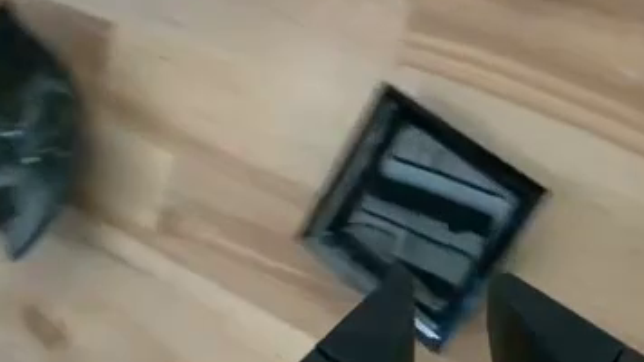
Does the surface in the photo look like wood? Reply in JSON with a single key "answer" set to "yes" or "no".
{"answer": "yes"}

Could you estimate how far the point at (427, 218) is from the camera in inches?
7.2 in

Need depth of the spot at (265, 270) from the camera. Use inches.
9.1 in

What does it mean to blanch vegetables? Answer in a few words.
Boil briefly, then chill in ice water.

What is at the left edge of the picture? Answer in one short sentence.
It is a dark, shiny object that is only partly in view.

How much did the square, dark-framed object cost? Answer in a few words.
Can't tell from the photo.

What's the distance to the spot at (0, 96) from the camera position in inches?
10.7 in

